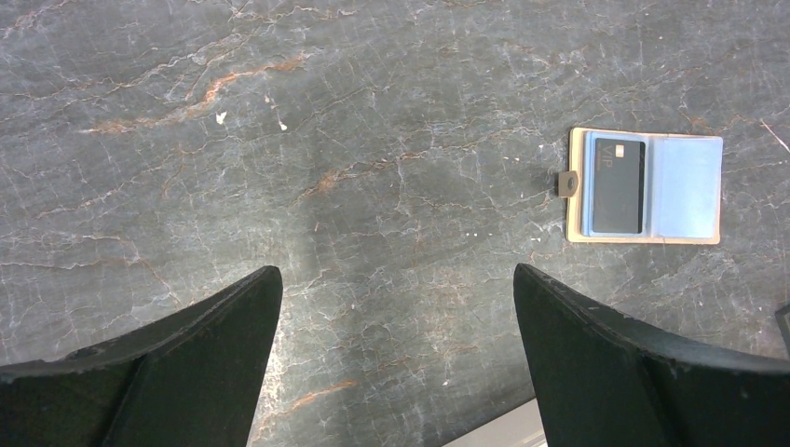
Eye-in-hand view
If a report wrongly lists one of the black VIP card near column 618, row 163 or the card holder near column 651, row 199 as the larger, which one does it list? The black VIP card
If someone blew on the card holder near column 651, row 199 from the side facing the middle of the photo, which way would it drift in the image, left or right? Right
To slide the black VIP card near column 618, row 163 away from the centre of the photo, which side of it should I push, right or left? Left
